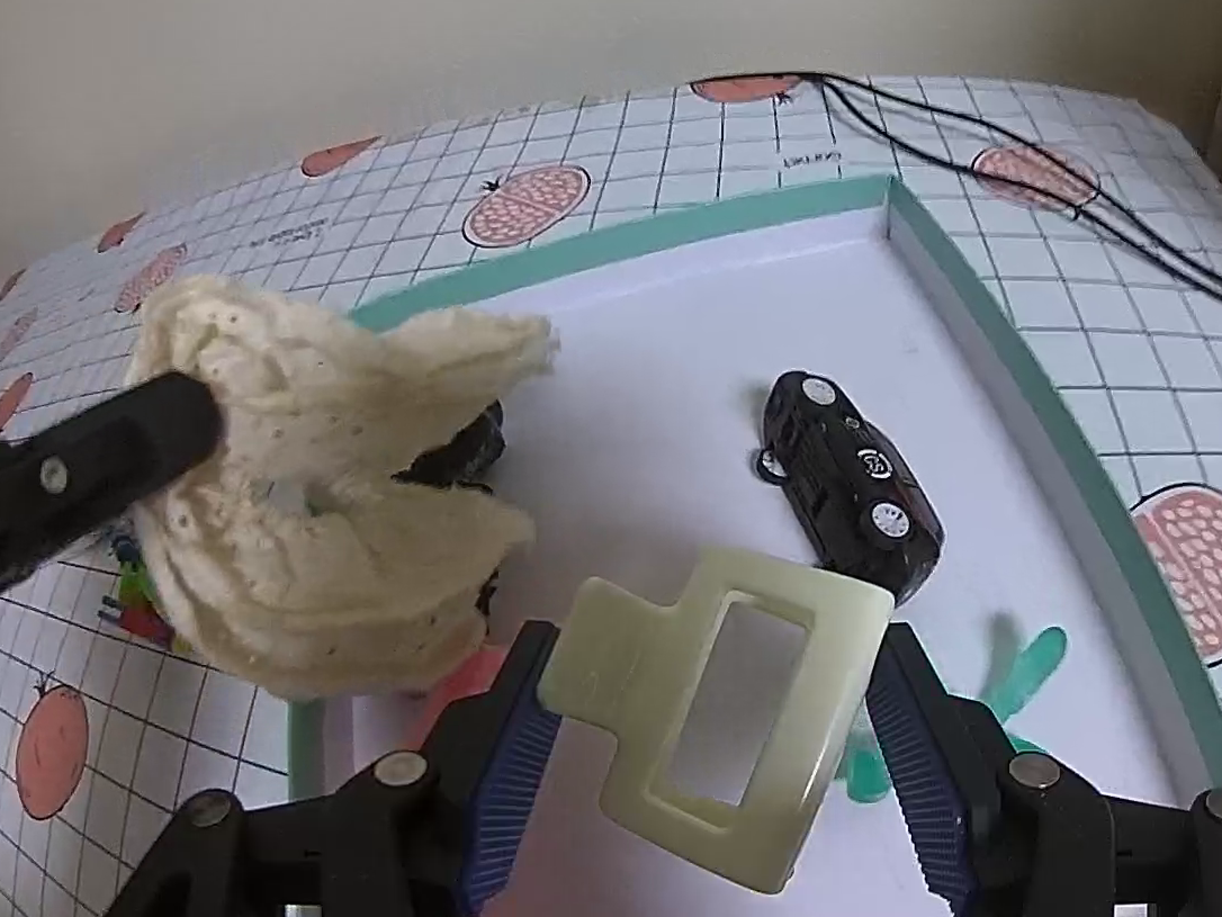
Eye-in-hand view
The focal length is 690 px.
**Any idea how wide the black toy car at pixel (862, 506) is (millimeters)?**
34 mm

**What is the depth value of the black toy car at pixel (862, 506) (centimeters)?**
17.0 cm

